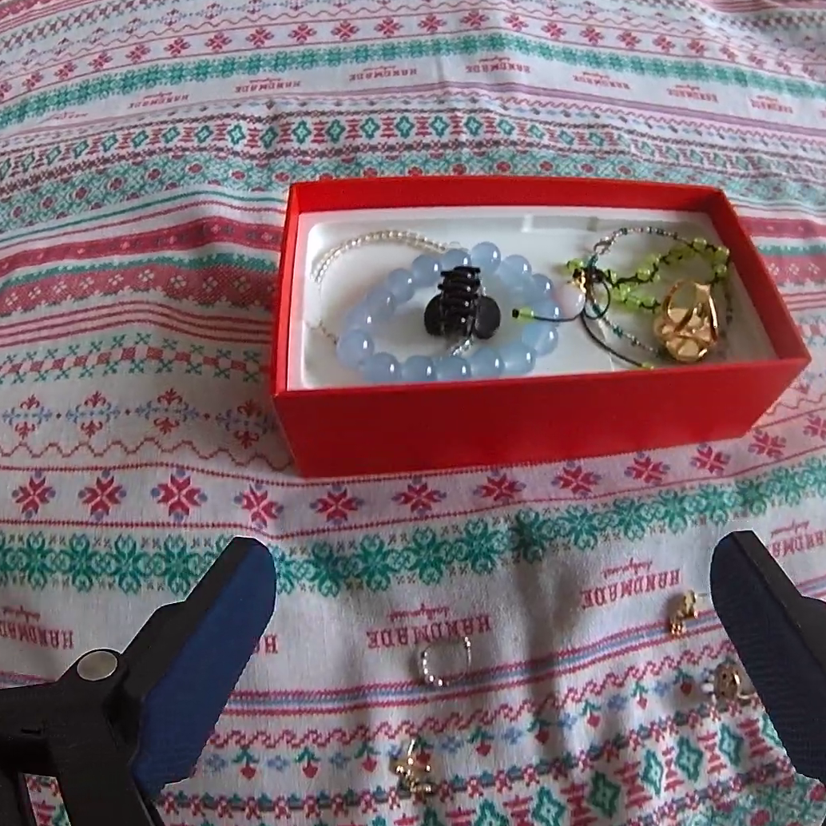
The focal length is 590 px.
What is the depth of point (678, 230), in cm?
24.0
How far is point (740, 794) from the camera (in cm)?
14.9
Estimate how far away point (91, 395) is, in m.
0.18
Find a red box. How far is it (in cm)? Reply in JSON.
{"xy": [409, 428], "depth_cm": 18.2}
